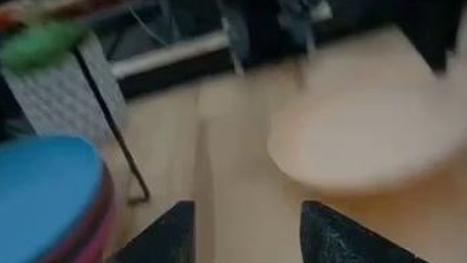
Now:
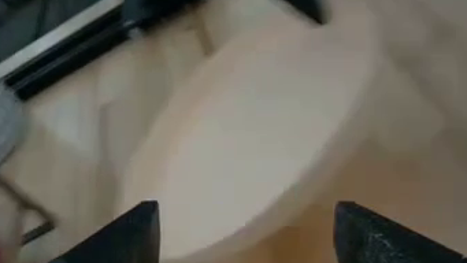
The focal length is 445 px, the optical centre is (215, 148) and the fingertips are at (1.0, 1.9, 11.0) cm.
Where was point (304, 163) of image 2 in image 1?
[404, 162]
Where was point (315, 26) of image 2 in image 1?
[433, 78]
